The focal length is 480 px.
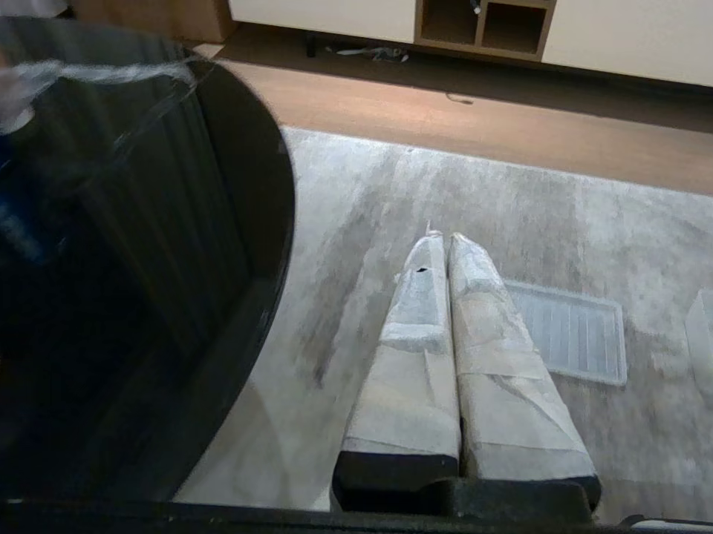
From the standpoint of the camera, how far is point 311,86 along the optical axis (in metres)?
1.483

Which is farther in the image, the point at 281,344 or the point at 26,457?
the point at 281,344

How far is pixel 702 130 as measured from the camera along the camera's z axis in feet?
4.234

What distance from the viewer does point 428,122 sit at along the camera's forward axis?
1.343 metres

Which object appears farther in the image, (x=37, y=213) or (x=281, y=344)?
(x=281, y=344)

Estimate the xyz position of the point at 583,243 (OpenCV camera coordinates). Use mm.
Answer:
(494, -51, 1002)

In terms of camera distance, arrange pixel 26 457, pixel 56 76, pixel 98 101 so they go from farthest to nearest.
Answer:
pixel 98 101, pixel 56 76, pixel 26 457

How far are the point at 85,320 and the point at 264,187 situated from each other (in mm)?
192

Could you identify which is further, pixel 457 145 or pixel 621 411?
pixel 457 145

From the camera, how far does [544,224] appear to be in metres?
1.044

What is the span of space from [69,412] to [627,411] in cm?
77.2

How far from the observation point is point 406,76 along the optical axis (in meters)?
1.516

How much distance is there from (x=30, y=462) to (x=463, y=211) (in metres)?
0.929

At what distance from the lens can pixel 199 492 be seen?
0.697 metres

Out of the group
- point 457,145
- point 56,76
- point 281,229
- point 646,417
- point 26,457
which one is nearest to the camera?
point 26,457

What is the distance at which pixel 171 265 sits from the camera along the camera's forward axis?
410 mm

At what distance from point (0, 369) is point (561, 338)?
79.4cm

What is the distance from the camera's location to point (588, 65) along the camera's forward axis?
4.284 ft

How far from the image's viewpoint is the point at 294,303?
91.9 centimetres

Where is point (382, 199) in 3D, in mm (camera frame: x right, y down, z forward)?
(64, -157, 1117)

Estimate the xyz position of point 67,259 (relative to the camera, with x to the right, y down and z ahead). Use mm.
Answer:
(-239, -5, 418)

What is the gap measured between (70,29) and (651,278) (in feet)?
3.587

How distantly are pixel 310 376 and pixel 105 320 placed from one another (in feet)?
1.565
